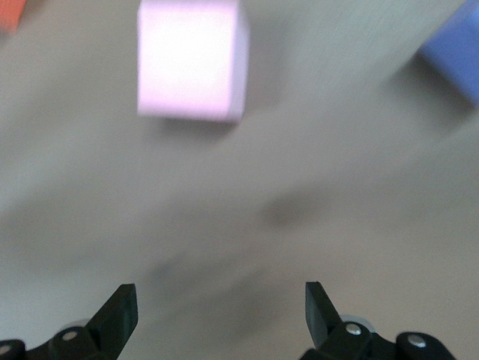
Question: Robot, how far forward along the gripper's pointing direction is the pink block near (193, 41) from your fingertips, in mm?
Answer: 17mm

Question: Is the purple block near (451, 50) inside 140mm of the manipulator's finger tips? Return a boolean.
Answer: false

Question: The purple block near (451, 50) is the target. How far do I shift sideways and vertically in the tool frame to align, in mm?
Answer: right 137mm; up 136mm

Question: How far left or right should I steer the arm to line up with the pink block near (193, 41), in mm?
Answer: left 16mm

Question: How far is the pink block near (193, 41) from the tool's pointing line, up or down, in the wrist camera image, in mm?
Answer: up 138mm

